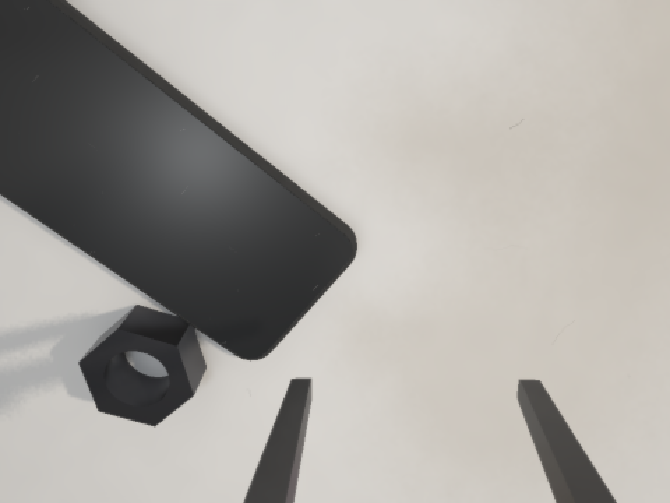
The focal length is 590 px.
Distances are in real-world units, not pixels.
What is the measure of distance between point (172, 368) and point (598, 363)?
0.173 metres

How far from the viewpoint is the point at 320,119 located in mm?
213

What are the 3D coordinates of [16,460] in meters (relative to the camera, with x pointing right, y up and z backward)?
(-0.141, -0.093, -0.274)

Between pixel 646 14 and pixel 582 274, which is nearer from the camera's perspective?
pixel 646 14

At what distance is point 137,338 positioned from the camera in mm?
225

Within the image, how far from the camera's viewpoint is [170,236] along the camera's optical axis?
0.223 m

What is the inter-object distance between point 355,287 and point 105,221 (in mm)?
96

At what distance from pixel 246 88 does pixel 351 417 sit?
0.143m

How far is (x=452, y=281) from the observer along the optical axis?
233mm

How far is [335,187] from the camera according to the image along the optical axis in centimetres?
22.2

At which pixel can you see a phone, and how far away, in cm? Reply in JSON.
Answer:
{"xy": [137, 175], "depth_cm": 21.5}

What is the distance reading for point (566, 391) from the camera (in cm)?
24.9

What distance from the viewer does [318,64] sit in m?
0.206

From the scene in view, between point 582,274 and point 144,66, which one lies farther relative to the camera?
point 582,274

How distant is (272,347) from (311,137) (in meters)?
0.084

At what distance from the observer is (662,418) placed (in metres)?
0.252

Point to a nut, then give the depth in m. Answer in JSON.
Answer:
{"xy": [134, 386], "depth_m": 0.246}

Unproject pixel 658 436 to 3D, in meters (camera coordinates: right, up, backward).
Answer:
(0.144, -0.082, -0.256)
